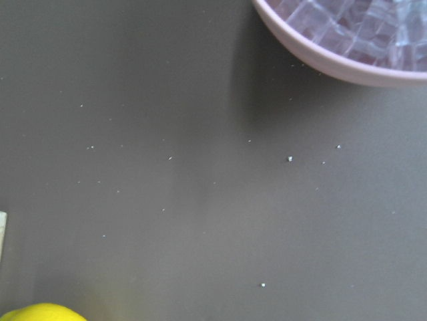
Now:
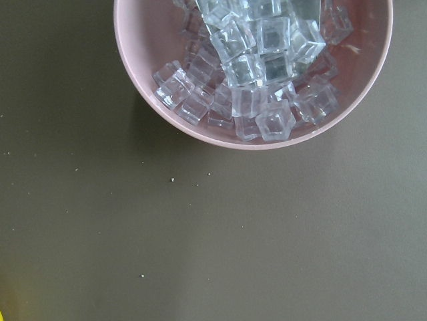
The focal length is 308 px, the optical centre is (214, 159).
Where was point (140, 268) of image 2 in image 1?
[259, 275]
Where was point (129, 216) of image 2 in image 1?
[239, 209]
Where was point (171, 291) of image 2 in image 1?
[305, 304]
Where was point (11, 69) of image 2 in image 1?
[87, 53]
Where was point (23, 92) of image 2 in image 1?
[102, 76]
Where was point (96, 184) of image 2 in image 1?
[195, 174]
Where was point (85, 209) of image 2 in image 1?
[185, 205]
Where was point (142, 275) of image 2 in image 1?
[262, 285]
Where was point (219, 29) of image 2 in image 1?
out of view
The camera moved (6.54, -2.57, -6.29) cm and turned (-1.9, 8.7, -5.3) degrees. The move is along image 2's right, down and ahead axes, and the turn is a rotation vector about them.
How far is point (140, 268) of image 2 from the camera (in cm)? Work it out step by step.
Same point in image 1: (259, 275)
Lens distortion: small
With the camera's turn undone = (259, 275) rotated by (1.9, -8.7, 5.3) degrees = (202, 264)
Disparity in x = 202 - 140 = 62 px
Pixels from centre = 202 - 214 = -12 px
Depth = (focal length × move right - pixels from centre × move ahead) / disparity = (308 × 6.54 - (-12) × (-6.29)) / 62 = (2014.32 - 75.48) / 62 = 1938.84 / 62 = 31.3 cm
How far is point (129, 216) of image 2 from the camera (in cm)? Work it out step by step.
Same point in image 1: (239, 209)
Lens distortion: small
With the camera's turn undone = (239, 209) rotated by (1.9, -8.7, 5.3) degrees = (188, 199)
Disparity in x = 188 - 129 = 59 px
Pixels from centre = 188 - 214 = -26 px
Depth = (focal length × move right - pixels from centre × move ahead) / disparity = (308 × 6.54 - (-26) × (-6.29)) / 59 = (2014.32 - 163.54) / 59 = 1850.78 / 59 = 31.4 cm
